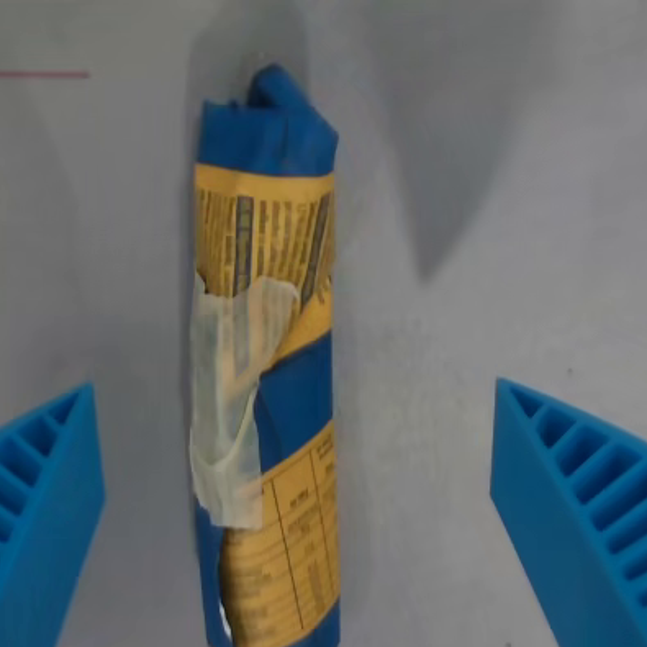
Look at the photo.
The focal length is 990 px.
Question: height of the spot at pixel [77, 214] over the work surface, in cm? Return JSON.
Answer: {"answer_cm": 0.0}

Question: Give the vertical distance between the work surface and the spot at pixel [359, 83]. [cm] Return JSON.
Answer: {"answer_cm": 0.0}

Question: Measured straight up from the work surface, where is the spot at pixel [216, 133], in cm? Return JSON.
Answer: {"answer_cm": 2.4}

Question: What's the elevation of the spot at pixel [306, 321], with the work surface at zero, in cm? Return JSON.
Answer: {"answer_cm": 1.8}

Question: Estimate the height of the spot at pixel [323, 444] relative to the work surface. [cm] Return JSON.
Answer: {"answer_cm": 1.8}

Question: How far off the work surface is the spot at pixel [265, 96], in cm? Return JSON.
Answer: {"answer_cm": 1.6}

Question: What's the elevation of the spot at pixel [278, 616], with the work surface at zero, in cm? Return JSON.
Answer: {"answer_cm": 3.4}

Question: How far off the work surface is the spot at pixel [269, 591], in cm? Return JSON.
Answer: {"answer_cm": 3.5}

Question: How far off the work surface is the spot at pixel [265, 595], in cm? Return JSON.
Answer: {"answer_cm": 3.5}

